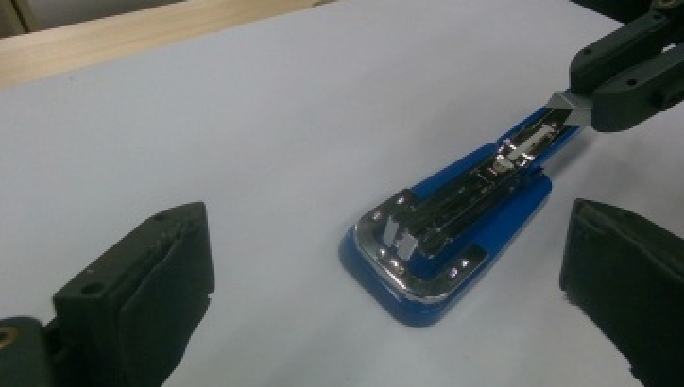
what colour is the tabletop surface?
it's a pale greyish white.
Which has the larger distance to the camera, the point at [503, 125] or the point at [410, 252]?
The point at [503, 125].
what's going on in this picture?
an opened blue stapler lies on a pale tabletop, with black gripper fingers at the bottom corners and another gripper reaching in at the upper right.
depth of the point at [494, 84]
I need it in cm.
33.2 cm.
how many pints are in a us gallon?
8 pints
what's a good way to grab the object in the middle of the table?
grip the base firmly by its sides
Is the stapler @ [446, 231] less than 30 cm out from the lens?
Yep.
